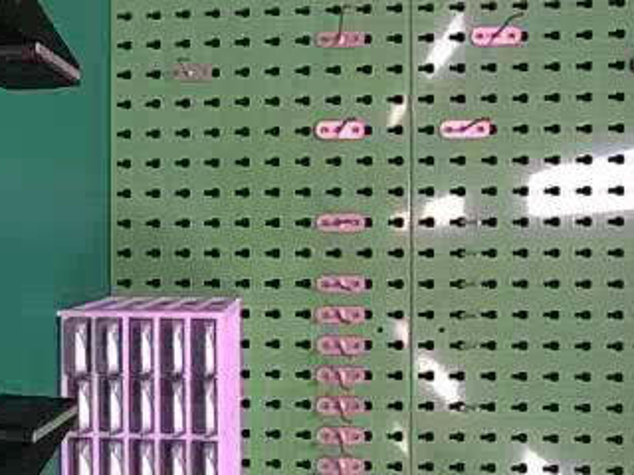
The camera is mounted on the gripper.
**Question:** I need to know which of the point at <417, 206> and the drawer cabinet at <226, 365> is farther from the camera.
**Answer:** point at <417, 206>

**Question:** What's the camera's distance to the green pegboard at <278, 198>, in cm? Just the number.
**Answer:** 69.7

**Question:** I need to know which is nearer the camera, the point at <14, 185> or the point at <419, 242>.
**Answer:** point at <14, 185>

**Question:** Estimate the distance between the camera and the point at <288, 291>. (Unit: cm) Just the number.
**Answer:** 69.9

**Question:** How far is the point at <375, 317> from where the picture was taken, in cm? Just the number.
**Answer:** 70.4

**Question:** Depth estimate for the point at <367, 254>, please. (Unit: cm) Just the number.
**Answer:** 73.0

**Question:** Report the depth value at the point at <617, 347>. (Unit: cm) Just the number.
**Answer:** 73.5

